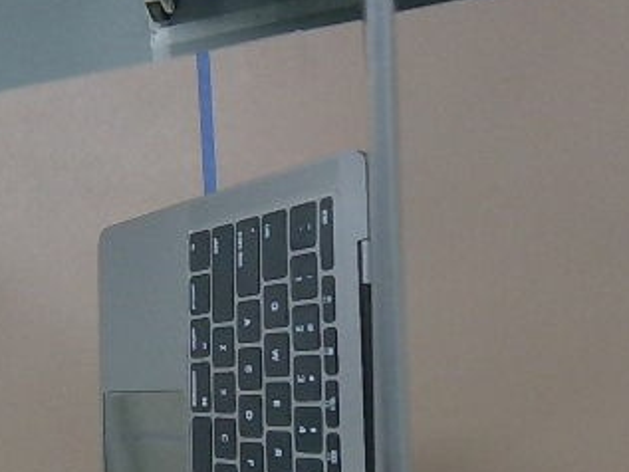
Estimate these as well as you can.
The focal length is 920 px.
- Pixel 4,8 is it farther from camera than pixel 570,256?
Options: No | Yes
- Yes
- depth from camera for pixel 92,151
Options: 70.7 centimetres | 309.5 centimetres | 147.9 centimetres
- 70.7 centimetres
- How much is the distance from pixel 516,108 to pixel 570,256?
Options: 5.4 centimetres | 1.3 centimetres | 2.7 centimetres | 11.0 centimetres
- 11.0 centimetres
- distance from pixel 487,199 to pixel 66,401?
Options: 32.9 centimetres | 71.9 centimetres | 157.0 centimetres | 342.9 centimetres
- 32.9 centimetres
